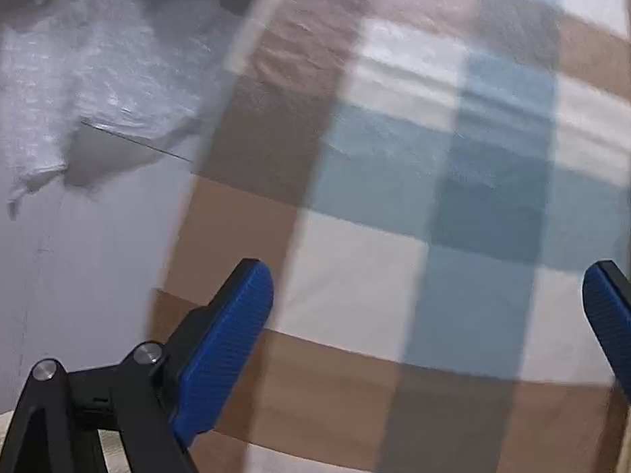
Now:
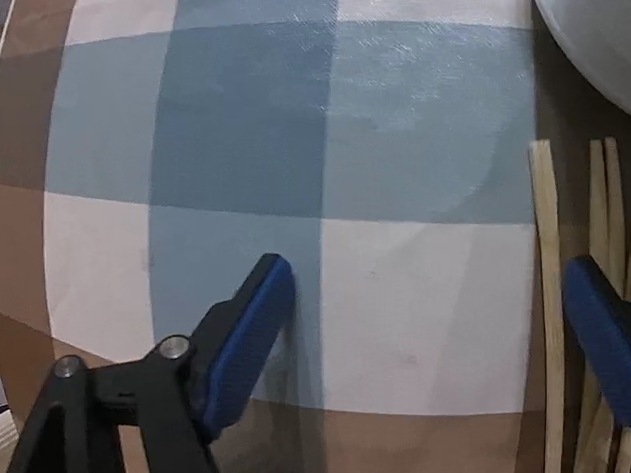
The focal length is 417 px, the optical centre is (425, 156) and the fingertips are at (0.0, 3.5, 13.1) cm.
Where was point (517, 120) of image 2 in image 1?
[625, 236]
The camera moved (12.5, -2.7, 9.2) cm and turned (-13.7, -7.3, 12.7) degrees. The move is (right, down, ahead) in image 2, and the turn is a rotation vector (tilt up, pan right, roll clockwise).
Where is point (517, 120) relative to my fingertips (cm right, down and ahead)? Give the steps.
Match in image 1: (625, 236)
Lens distortion: too large to triangulate
Estimated depth ≈ 12.4 cm
Right of the camera = (x − centre x) × depth / focal length = (517 − 425) × 12.4 / 417 = 2.7 cm
Down from the camera = (y − centre y) × depth / focal length = (120 − 156) × 12.4 / 417 = -1.1 cm
Offset = (right, down, depth) − fingertips = (2.7, -1.1, 12.4) − (0.0, 3.5, 13.1) = (2.7, -4.6, -0.7) cm
Between the fingers? no
